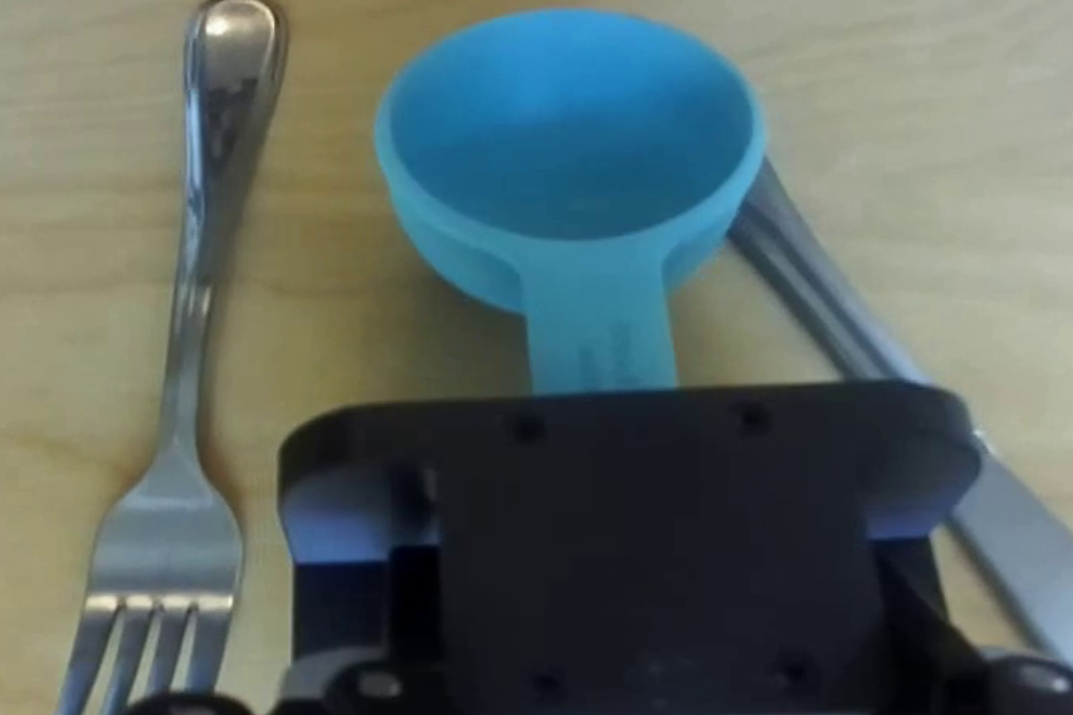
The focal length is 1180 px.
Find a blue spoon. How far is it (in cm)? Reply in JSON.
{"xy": [570, 132], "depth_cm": 23.6}
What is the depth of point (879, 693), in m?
0.140
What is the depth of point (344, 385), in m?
0.231
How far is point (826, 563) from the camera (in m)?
0.145
